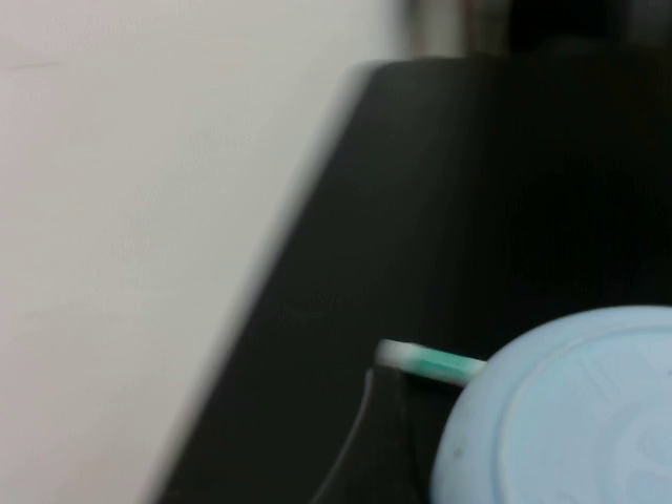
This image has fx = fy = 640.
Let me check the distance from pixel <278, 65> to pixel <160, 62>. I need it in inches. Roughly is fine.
My estimate is 8 inches.
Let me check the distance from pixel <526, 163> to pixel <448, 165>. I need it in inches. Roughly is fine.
My estimate is 3 inches.
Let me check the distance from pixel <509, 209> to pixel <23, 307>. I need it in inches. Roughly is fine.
My estimate is 17 inches.
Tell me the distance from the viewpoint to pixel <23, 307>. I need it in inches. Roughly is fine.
Close to 13 inches.
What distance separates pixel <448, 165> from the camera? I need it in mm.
Looks like 668 millimeters.
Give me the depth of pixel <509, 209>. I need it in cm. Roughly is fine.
The camera is 59 centimeters from pixel <509, 209>.
